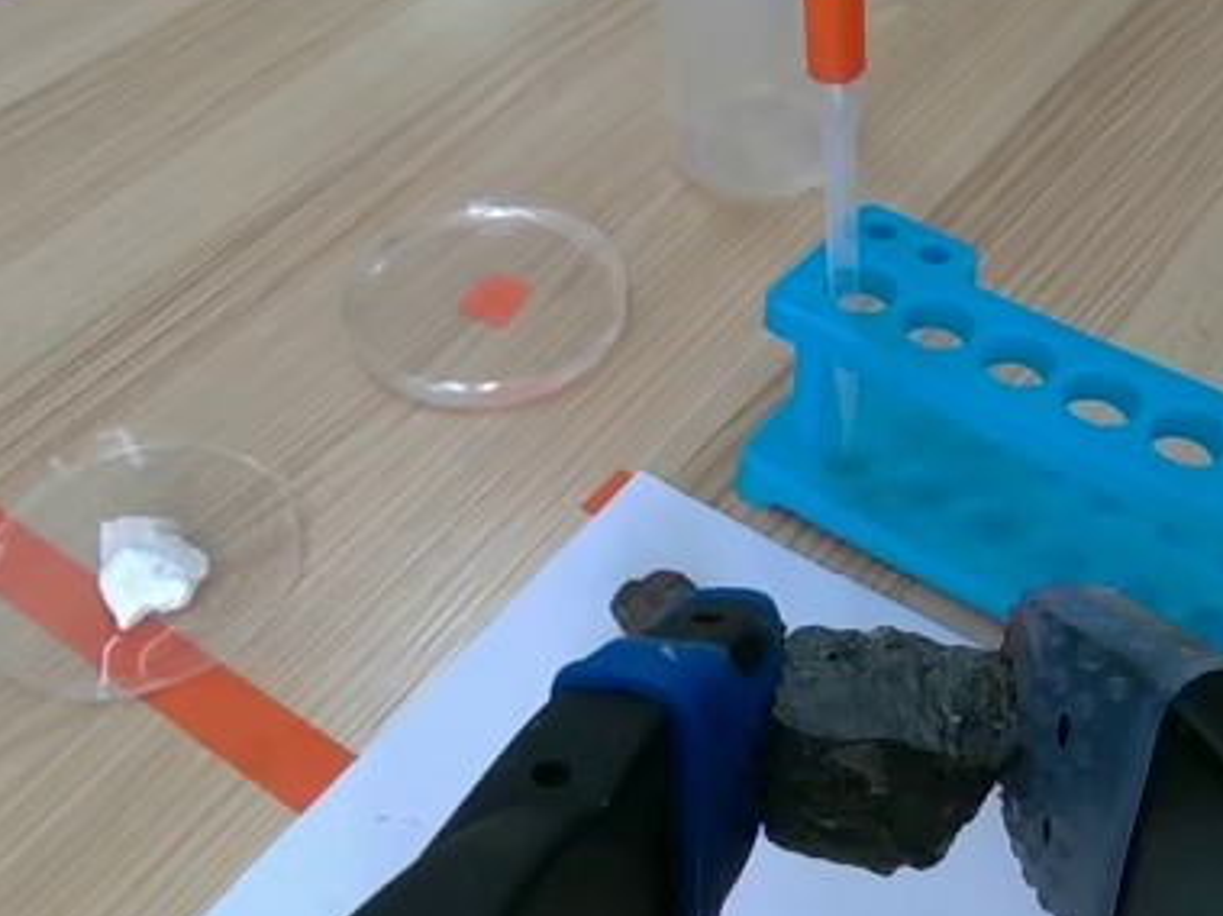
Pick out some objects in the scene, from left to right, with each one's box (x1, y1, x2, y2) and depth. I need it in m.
- white crumpled piece: [97, 516, 210, 632], 0.336 m
- clear petri dish: [342, 200, 629, 410], 0.416 m
- red plastic object: [461, 274, 532, 329], 0.417 m

